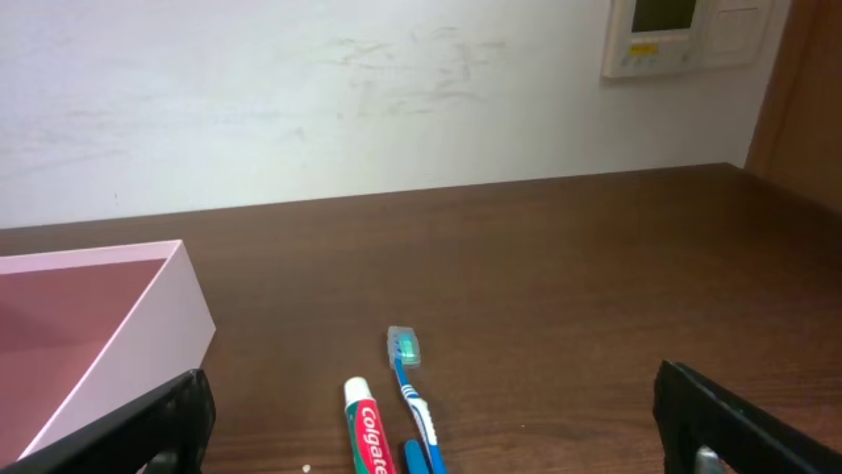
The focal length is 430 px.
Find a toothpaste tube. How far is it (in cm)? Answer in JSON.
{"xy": [370, 445], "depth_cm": 25.0}
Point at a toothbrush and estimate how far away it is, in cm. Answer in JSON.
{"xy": [404, 354], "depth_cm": 32.3}
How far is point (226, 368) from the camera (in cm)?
33.9
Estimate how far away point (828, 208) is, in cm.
51.1
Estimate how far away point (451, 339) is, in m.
0.354
